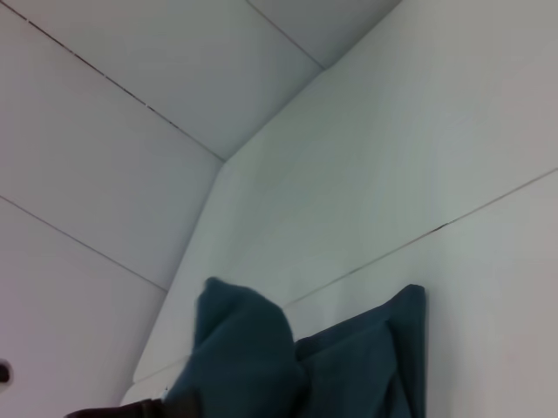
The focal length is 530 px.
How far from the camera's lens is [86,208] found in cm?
104.8

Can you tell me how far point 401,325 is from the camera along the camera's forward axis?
1.408ft

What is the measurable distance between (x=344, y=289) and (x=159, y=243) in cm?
66.9

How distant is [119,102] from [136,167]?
15.3 cm

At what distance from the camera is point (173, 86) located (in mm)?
1158

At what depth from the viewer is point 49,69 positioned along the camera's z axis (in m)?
1.088

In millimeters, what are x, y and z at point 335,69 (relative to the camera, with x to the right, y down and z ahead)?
(99, -276, 1024)

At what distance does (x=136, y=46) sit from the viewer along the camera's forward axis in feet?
3.583

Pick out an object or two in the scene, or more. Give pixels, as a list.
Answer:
- blue shirt (254, 357)

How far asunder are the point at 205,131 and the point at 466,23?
2.327ft

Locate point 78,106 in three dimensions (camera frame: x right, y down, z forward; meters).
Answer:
(-0.426, -0.218, 1.106)

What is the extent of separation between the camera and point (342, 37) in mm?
1002

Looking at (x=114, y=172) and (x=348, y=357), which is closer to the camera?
(x=348, y=357)

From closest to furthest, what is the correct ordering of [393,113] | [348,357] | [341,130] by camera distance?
[348,357]
[393,113]
[341,130]

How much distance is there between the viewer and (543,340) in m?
0.330

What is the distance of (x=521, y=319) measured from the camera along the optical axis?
0.352 meters

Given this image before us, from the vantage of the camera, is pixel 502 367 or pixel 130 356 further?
pixel 130 356

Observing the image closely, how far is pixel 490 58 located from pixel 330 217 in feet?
0.839
